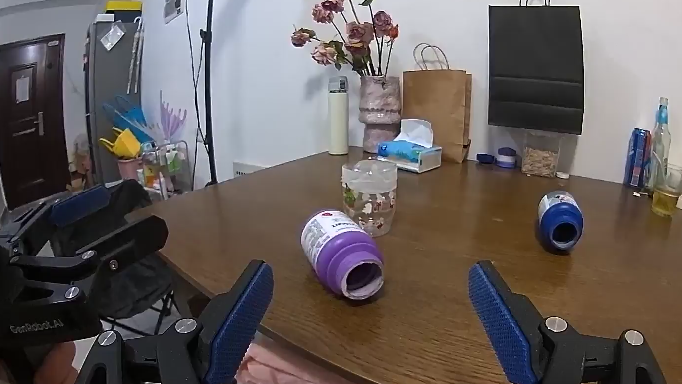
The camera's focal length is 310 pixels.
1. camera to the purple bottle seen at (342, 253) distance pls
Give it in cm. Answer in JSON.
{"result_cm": 25.6}
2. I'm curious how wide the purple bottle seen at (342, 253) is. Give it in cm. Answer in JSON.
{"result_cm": 6.0}
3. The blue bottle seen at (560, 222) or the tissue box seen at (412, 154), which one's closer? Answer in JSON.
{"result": "blue bottle"}
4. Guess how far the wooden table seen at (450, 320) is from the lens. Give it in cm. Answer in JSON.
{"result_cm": 24.0}
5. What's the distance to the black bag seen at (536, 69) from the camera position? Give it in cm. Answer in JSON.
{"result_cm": 63.1}
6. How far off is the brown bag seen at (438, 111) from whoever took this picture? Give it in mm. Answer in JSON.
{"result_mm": 853}
